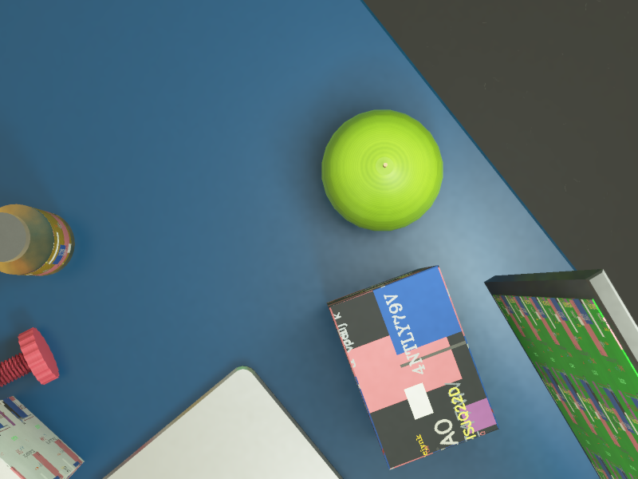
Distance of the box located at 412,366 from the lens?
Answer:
82.9 cm
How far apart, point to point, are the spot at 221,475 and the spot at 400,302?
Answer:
22.9 cm
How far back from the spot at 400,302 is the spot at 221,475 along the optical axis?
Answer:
15.4 cm
